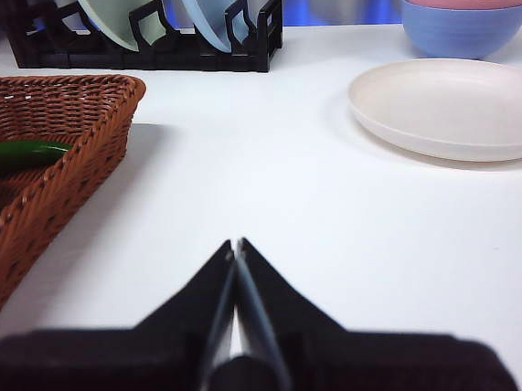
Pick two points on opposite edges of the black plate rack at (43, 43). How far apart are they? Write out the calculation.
Physical span ≈ 40.4 cm
Edge pixels: (10, 42), (282, 32)
Span in pixels = sqrt((282 - 10)^2 + (42 - 32)^2) = 272 px
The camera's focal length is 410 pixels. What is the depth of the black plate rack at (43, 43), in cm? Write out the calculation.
Distance from the camera = focal length * physical span / span in pixels = 410 * 40.4 / 272 = 60.9 cm
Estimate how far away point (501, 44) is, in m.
0.493
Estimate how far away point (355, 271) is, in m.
0.254
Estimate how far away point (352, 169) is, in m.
0.346
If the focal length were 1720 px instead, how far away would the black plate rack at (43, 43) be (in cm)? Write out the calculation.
Distance from the camera = focal length * physical span / span in pixels = 1720 * 40.4 / 272 = 255.5 cm
